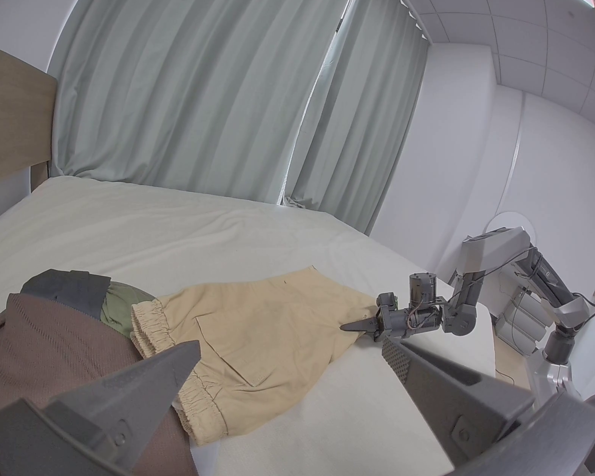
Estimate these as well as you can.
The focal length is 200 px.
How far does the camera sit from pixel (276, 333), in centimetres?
Depth: 27.5 centimetres.
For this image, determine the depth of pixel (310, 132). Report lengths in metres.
Maybe 1.311 metres.
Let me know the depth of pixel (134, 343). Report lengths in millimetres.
163 millimetres, roughly.
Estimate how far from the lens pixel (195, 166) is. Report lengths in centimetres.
It's roughly 101.1 centimetres from the lens.
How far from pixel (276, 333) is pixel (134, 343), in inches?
Approximately 7.6 inches.
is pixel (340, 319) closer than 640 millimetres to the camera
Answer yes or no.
Yes
